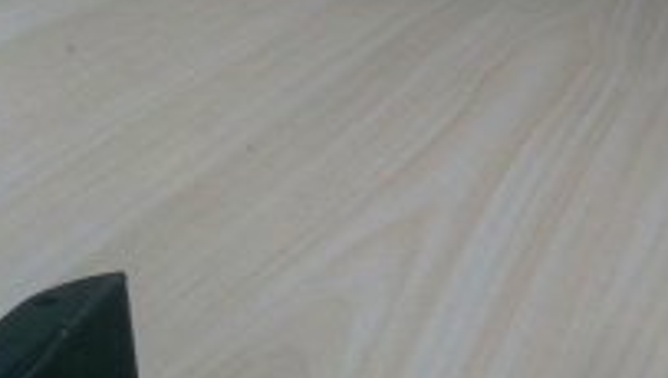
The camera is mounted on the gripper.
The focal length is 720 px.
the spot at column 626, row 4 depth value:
24.6 cm.
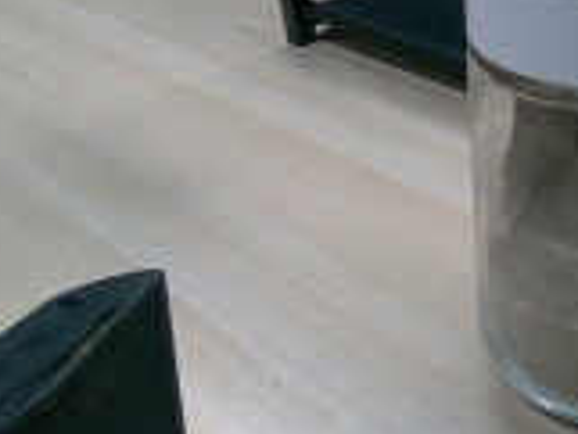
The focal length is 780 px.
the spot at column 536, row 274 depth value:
16.5 cm.
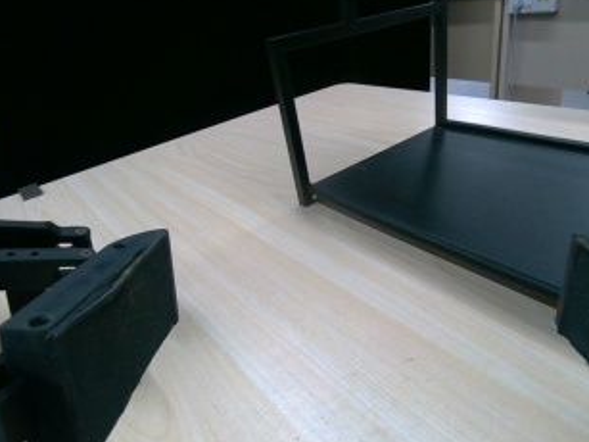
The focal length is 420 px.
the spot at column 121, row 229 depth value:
38.9 cm.
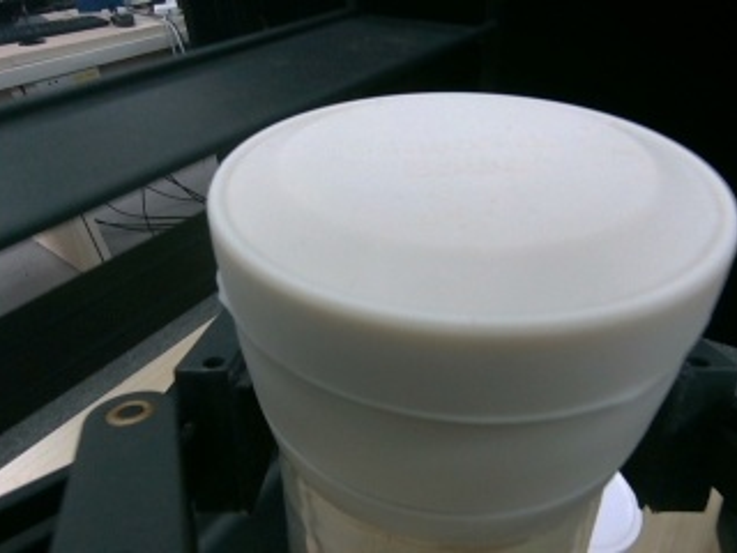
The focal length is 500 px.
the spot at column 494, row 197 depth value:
6.1 cm.
